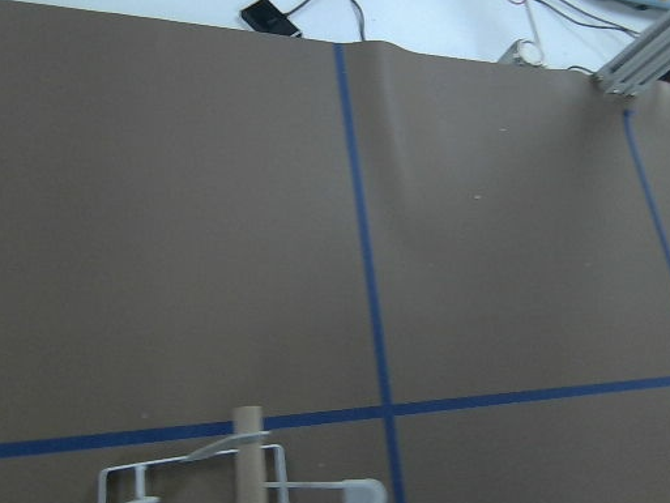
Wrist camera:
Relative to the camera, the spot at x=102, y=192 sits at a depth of 51cm.
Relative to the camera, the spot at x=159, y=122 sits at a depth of 56cm.
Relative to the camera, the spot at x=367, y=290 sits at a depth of 57cm.
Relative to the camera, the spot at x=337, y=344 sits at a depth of 54cm.
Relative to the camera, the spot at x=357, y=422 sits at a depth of 52cm.
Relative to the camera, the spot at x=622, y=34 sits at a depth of 104cm.
